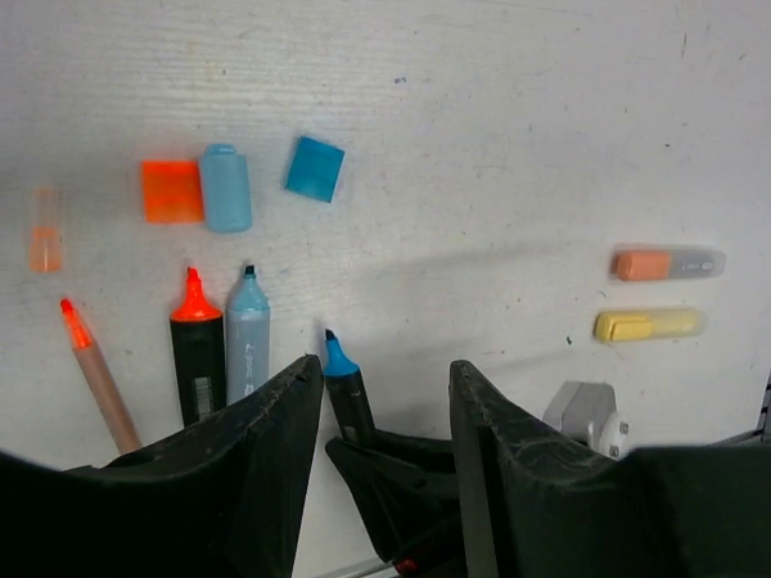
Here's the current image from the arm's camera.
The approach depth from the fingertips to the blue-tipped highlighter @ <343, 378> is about 82 millimetres.
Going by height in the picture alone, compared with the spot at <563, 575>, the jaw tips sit higher.
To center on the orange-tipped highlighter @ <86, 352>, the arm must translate left.
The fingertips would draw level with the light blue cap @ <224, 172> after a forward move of 134 millimetres.
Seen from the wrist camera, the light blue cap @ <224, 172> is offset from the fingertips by 85 millimetres to the left.
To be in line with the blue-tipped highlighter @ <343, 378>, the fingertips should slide 31 millimetres to the left.
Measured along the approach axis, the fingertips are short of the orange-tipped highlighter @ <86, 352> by 67 millimetres.
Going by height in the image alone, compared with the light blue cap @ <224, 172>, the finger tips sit lower.
